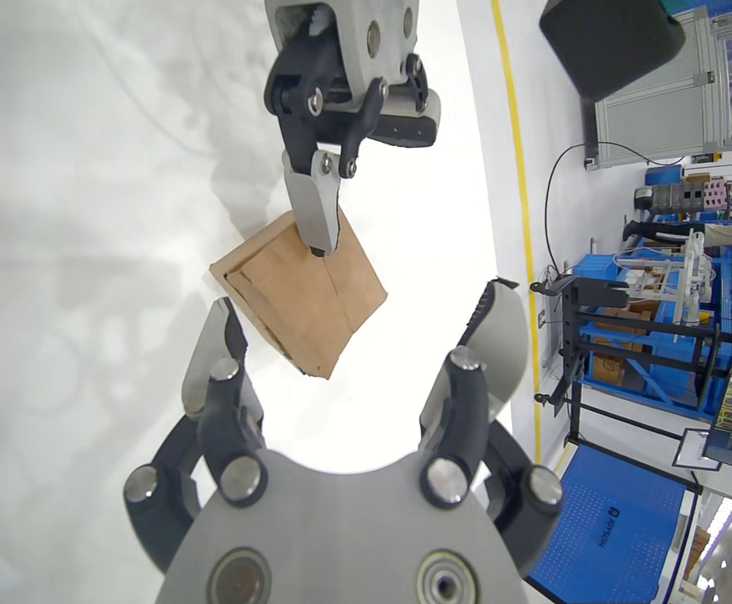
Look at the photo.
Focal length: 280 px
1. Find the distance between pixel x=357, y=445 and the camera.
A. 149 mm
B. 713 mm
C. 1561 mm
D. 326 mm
D
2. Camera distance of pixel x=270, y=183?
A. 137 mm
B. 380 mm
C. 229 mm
C
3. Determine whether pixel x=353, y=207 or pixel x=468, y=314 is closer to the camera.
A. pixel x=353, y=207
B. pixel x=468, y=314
A
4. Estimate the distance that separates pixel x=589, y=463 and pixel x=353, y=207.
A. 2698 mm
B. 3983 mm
B
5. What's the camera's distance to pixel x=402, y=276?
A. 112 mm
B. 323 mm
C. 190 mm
B
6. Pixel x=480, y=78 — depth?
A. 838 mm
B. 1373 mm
B
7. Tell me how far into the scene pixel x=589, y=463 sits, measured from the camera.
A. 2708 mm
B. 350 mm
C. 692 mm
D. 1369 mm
A
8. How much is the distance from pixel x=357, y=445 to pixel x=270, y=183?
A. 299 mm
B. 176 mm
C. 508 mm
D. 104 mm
A
